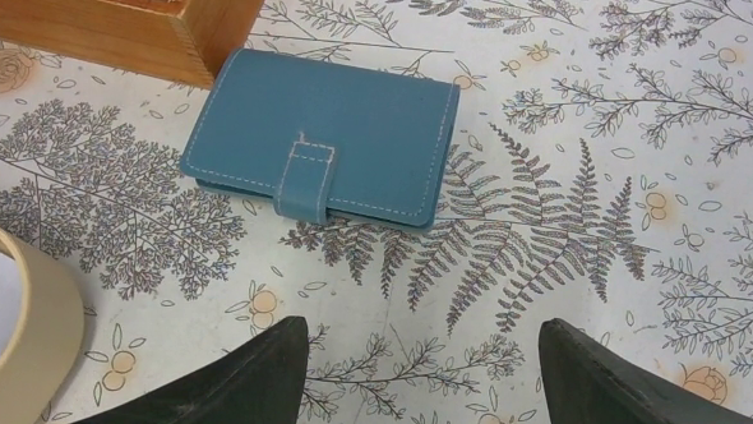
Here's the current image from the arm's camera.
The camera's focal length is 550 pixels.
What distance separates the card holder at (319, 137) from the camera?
about 22.9 centimeters
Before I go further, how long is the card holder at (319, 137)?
about 10.4 centimeters
